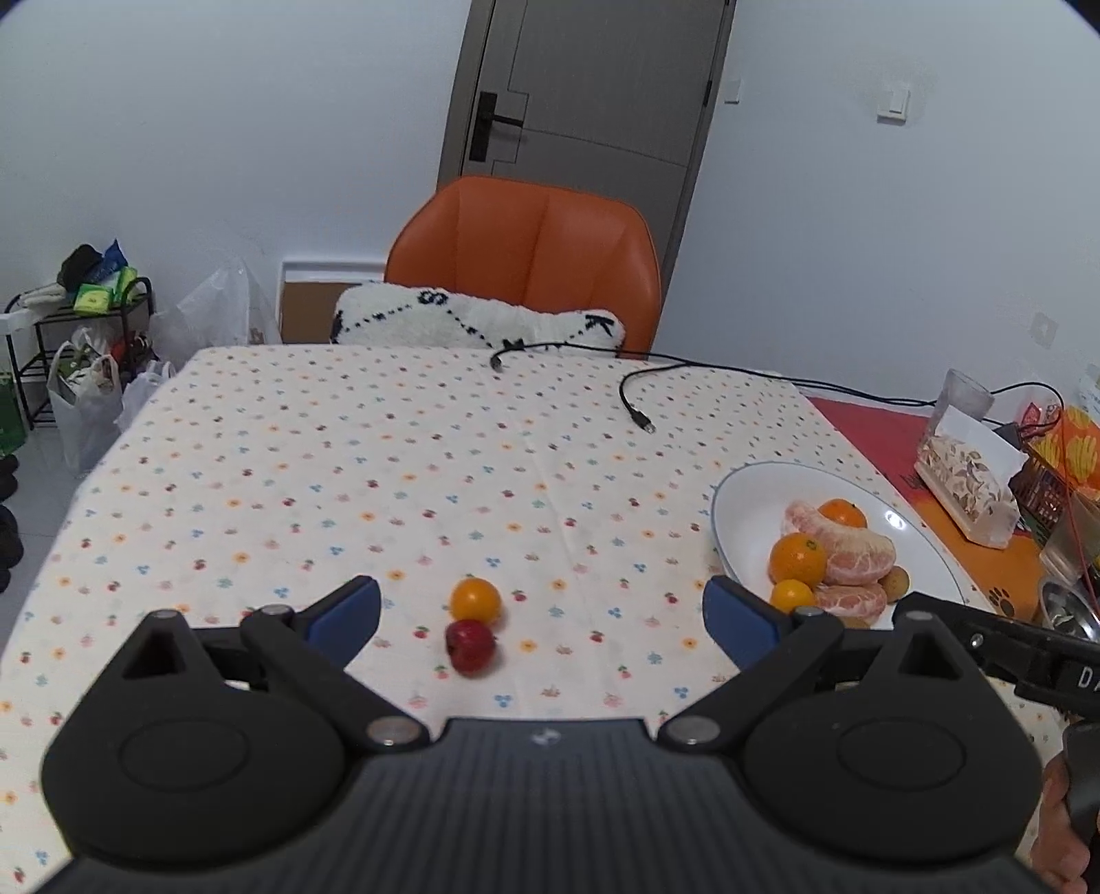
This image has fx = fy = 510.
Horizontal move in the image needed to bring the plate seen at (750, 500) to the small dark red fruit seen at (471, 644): left.
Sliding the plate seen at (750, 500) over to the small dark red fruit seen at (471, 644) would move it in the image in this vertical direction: down.
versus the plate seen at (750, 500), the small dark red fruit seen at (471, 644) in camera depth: closer
